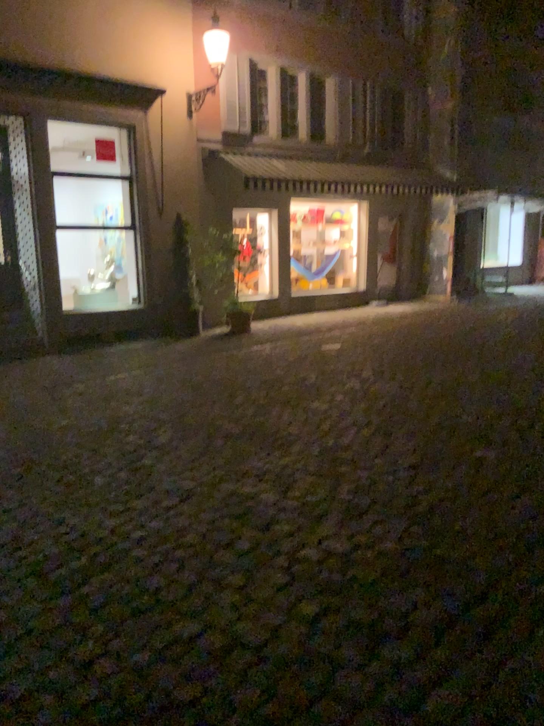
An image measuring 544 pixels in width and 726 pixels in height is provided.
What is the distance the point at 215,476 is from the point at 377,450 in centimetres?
122

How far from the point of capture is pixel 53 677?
2.21 meters

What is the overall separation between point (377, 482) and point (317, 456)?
26.8 inches

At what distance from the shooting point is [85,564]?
308cm

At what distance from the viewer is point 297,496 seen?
3.76m

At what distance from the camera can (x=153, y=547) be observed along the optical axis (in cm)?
321

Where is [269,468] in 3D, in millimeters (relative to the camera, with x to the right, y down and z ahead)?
(-12, 805, 4289)

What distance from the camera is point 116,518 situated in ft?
11.8

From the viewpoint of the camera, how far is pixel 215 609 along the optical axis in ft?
8.52

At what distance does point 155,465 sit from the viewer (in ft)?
14.7

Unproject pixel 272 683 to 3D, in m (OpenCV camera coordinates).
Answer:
(0.00, 1.16, 2.12)

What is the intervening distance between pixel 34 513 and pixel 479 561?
8.70 feet

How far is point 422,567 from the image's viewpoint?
9.23 feet

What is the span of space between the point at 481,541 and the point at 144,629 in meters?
1.67

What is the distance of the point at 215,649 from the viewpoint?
91.7 inches

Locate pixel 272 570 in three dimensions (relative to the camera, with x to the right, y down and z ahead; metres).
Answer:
(0.01, 1.03, 2.89)
